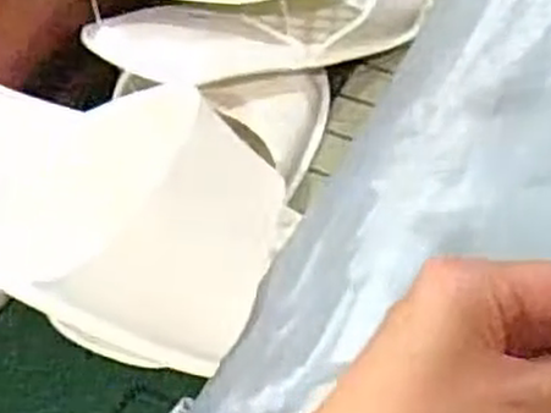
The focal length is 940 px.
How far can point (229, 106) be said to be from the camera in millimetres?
459

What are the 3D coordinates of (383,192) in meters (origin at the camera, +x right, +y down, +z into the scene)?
(0.054, -0.007, 0.476)

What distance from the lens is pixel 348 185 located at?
0.469 m

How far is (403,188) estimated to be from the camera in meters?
0.481

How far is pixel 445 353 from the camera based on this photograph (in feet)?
0.989

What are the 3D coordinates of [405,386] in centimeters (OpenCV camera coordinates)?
(4.1, 5.7, 29.8)

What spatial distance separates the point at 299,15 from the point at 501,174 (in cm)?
14.3

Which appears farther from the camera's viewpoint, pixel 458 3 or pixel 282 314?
pixel 458 3

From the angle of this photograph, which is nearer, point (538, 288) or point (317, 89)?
point (538, 288)

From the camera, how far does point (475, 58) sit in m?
0.552

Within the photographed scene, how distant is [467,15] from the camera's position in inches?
22.52

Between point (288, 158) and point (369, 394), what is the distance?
0.648 ft

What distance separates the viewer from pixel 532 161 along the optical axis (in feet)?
1.687

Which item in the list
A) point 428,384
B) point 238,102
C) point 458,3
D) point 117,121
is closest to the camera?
point 428,384

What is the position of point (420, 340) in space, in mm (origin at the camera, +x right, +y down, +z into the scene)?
(47, 43, 303)

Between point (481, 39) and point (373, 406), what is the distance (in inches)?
12.77

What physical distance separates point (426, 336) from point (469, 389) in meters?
0.021

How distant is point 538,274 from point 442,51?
0.851ft

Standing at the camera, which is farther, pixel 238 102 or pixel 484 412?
pixel 238 102

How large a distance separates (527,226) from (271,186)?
146mm

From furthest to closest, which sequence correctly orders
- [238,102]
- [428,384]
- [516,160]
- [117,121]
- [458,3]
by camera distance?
[458,3], [516,160], [238,102], [117,121], [428,384]

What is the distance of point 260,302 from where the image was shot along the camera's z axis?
418mm

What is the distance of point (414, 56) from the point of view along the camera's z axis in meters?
0.539
